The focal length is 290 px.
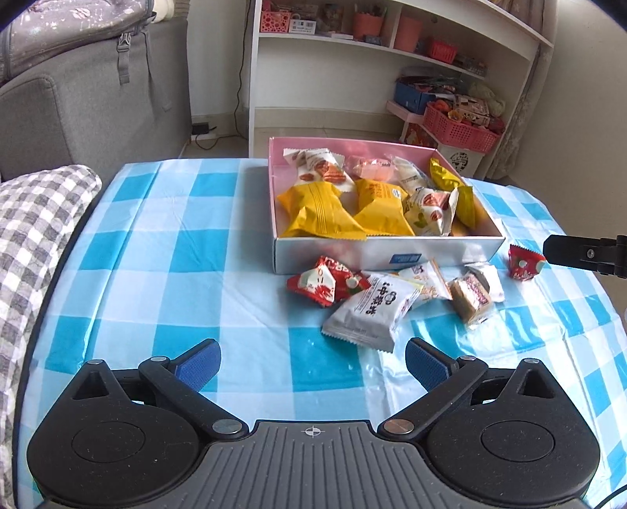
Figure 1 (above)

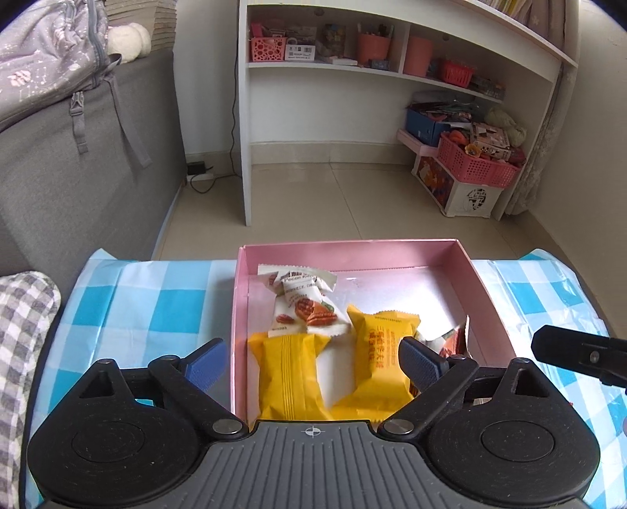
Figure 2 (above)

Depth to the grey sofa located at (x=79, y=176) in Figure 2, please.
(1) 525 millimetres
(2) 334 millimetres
2
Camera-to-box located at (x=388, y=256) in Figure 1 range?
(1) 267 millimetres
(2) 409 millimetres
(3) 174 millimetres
1
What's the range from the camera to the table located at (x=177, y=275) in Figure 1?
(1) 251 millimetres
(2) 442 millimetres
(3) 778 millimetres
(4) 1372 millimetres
1
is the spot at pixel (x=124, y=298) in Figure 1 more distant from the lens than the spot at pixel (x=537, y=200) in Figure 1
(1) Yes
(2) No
2
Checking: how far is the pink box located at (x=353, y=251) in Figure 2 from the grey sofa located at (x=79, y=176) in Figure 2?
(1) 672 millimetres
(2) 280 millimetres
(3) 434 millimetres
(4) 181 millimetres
3
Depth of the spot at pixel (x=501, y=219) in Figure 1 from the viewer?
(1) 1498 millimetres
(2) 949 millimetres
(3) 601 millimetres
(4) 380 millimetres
4
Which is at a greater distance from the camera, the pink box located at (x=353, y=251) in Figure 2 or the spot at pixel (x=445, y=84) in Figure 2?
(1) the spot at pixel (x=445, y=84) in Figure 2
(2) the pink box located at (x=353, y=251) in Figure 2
1
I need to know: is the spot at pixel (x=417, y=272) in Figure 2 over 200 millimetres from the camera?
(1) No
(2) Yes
2
